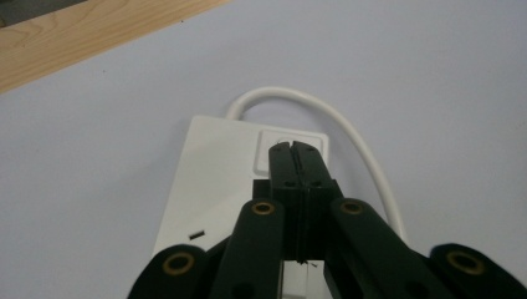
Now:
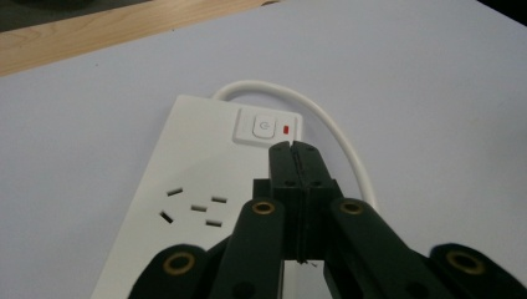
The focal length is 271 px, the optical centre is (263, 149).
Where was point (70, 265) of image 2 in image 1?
out of view
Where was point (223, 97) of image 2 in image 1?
[240, 109]
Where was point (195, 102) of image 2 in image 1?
[212, 125]
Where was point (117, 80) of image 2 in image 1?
[127, 89]
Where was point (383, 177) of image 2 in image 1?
[411, 197]
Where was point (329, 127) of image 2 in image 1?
[357, 148]
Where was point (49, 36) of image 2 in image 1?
[50, 31]
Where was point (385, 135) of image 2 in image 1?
[416, 146]
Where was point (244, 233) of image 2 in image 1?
on the gripper
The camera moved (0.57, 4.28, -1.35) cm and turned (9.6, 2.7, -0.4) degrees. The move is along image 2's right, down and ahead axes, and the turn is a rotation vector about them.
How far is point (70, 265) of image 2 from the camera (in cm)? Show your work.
Match in image 1: out of view, so can't triangulate
Depth by eye ≈ 13.7 cm
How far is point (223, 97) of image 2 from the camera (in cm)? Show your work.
Match in image 1: (240, 109)
Lens distortion: small
Corrected for the turn = (240, 109) rotated by (-9.6, -2.7, 0.4) degrees = (227, 154)
Disparity in y = 154 - 97 = 57 px
Pixels from centre = 154 - 149 = 5 px
Depth = (focal length * move down - pixels from centre * move ahead) / disparity = (271 * 4.28 - 5 * (-1.35)) / 57 = (1159.88 - (-6.75)) / 57 = 1166.63 / 57 = 20.5 cm
